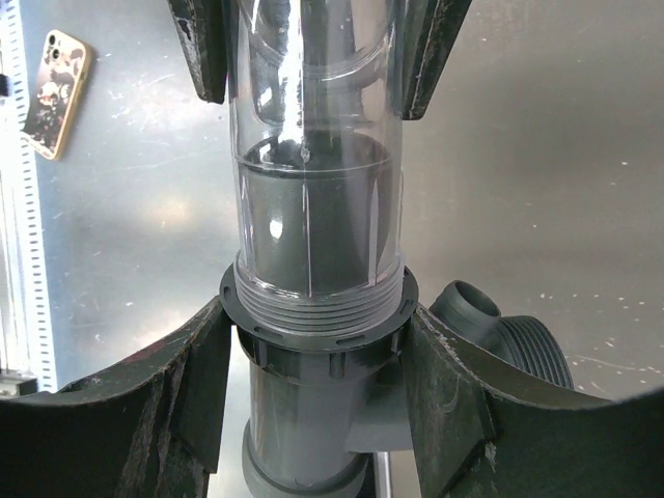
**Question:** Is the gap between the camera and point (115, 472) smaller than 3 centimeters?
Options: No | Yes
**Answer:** No

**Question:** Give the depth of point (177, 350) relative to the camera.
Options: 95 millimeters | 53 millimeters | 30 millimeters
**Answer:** 95 millimeters

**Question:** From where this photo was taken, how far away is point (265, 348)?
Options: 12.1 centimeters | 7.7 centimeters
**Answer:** 12.1 centimeters

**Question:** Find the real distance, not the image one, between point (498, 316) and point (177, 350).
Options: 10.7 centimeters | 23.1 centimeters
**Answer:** 10.7 centimeters

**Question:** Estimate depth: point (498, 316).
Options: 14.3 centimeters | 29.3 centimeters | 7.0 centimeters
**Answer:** 14.3 centimeters

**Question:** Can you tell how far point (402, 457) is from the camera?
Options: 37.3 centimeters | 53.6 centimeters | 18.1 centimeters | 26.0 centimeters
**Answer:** 37.3 centimeters

